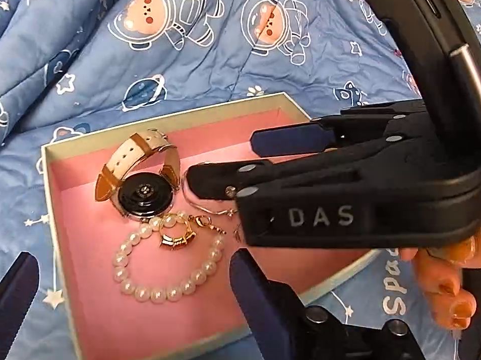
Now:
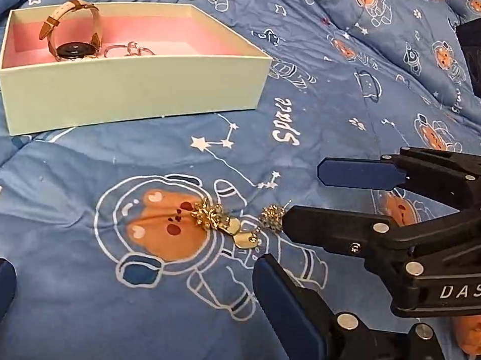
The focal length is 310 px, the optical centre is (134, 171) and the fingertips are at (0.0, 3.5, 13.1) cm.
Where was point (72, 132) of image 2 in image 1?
out of view
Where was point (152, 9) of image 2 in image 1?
[235, 110]
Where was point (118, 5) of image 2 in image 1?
[193, 114]
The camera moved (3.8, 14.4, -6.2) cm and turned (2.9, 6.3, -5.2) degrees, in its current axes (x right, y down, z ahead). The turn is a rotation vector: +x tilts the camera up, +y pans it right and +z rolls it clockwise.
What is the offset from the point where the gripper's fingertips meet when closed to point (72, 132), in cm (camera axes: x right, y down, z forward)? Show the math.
Match in image 1: out of view, so can't triangulate
Estimated depth ≈ 19.8 cm
Right of the camera ≈ -4.1 cm
Down from the camera ≈ -2.6 cm
Offset = (right, down, depth) - fingertips = (-4.1, -2.6, 19.8) - (0.0, 3.5, 13.1) = (-4.1, -6.1, 6.7) cm
Would closing now pinch that exact spot? no
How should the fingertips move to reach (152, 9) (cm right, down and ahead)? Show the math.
Match in image 1: (235, 110)
Lens distortion: too large to triangulate
Estimated depth ≈ 29.9 cm
Right of the camera ≈ 1.9 cm
Down from the camera ≈ -17.4 cm
Offset = (right, down, depth) - fingertips = (1.9, -17.4, 29.9) - (0.0, 3.5, 13.1) = (1.9, -20.9, 16.8) cm
Would closing now pinch that exact spot? no
